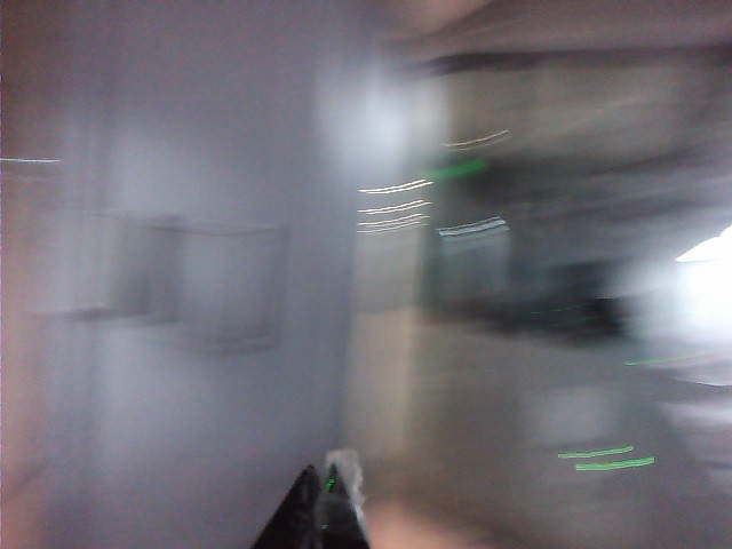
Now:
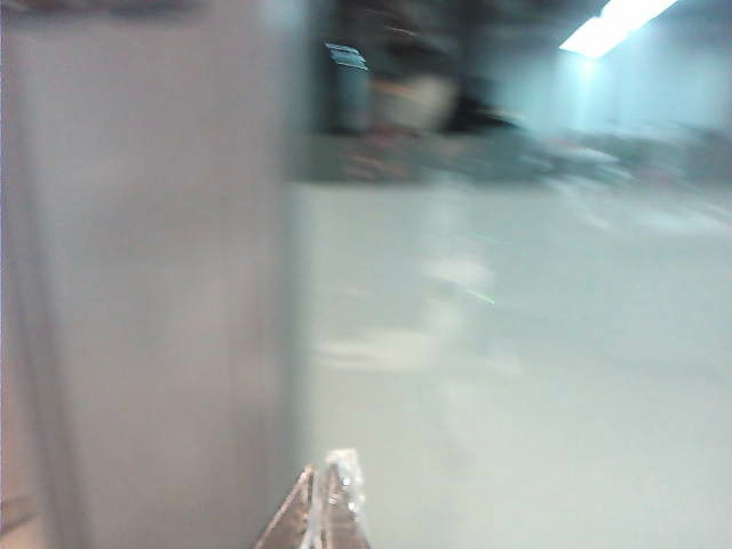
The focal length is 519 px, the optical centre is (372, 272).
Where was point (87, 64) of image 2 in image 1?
[179, 389]
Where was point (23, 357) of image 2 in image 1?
out of view
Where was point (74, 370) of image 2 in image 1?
out of view
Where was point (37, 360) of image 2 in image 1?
out of view
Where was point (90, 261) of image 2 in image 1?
out of view
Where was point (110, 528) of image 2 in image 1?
out of view
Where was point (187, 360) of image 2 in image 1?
out of view
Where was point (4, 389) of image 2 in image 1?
out of view
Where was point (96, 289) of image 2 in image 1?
out of view
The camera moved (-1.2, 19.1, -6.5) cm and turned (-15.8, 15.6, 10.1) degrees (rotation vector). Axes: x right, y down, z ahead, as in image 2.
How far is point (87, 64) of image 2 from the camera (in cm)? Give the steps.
In image 1: (179, 389)
Lens distortion: small
Corrected for the turn = (179, 389) rotated by (15.8, -15.6, -10.1) degrees = (21, 299)
Disparity in y = 299 − 64 = 235 px
Pixels from centre = 299 − 272 = 27 px
Depth = (focal length × move down − pixels from centre × move ahead) ÷ disparity = (519 × 19.1 − 27 × (-6.5)) ÷ 235 = (9912.9 − (-175.5)) ÷ 235 = 10088.4 ÷ 235 = 42.9 cm
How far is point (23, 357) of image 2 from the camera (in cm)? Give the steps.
In image 1: out of view, so can't triangulate
Depth by eye ≈ 52.0 cm
